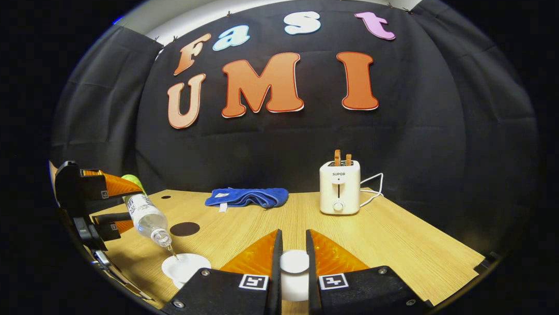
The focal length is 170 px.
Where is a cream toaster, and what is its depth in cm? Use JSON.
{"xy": [340, 187], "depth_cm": 44.7}
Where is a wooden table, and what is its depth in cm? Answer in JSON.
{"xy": [398, 247], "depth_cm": 24.1}
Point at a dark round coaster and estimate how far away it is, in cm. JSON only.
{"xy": [185, 228], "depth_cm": 39.0}
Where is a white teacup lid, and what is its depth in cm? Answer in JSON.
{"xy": [294, 263], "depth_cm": 9.9}
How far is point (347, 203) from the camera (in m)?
0.445
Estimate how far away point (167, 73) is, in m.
0.740
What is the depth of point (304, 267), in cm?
9.3
